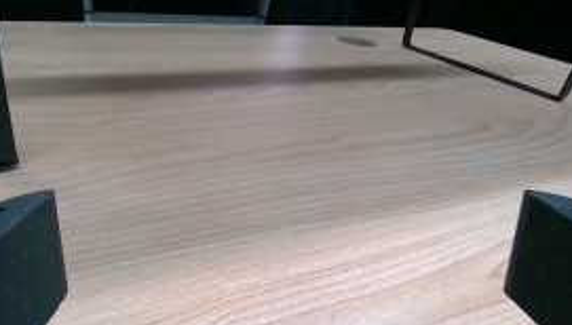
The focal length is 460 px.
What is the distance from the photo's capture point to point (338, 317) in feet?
0.617

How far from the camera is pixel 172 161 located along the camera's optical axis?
0.925 feet

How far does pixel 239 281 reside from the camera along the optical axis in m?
0.196

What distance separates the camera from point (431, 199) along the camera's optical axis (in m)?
0.291

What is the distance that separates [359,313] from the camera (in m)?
0.192

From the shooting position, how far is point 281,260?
0.701ft

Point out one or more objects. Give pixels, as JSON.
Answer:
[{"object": "wire loop leg", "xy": [520, 43]}]

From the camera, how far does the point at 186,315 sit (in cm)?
17.4

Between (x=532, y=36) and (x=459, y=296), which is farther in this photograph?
(x=532, y=36)

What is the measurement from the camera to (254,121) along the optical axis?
1.182ft

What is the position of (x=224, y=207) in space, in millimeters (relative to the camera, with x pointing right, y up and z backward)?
(-33, -25, -245)

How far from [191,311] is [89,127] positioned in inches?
7.19

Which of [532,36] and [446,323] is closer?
[446,323]

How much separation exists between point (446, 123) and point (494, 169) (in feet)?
0.278

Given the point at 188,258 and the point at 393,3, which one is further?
the point at 393,3

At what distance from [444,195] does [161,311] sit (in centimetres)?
19.7

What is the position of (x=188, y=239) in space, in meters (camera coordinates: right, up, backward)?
(-0.047, -0.037, -0.216)

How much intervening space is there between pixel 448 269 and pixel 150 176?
6.58 inches
